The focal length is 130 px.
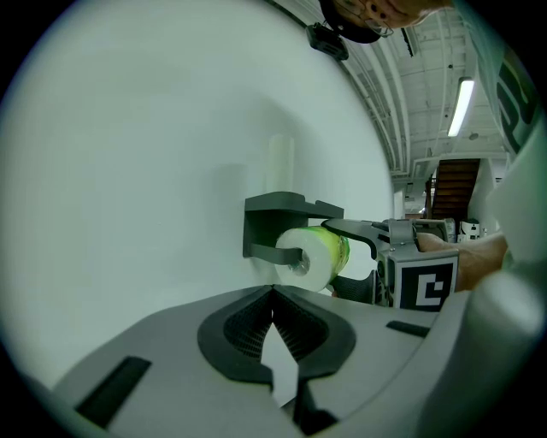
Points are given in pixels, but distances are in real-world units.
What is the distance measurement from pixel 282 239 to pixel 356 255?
0.558 meters

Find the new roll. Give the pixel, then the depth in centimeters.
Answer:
[319, 254], 14.9 centimeters

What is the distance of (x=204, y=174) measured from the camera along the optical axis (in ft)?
0.551

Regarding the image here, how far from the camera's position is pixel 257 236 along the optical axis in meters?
0.225

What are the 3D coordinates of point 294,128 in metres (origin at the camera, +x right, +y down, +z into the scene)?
(0.049, -0.225, 0.281)

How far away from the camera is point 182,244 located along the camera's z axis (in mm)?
152

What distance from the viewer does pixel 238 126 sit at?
19.5 centimetres

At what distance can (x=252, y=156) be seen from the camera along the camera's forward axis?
0.215 m

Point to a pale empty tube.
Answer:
(280, 163)

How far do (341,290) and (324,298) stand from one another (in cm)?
11.8

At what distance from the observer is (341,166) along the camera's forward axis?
44.0 cm

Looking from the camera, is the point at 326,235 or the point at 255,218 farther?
the point at 255,218

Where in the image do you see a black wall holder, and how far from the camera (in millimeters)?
[282,209], 146 millimeters

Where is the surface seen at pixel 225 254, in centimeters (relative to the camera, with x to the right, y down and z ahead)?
(-7.7, 5.5, 19.0)

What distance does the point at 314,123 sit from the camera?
1.098ft

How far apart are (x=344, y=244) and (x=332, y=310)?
138mm

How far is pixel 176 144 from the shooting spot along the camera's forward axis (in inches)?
5.46

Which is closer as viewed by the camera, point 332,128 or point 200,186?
point 200,186

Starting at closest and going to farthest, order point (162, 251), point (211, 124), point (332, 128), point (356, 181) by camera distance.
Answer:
point (162, 251) → point (211, 124) → point (332, 128) → point (356, 181)

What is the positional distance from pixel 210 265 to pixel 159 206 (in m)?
0.109
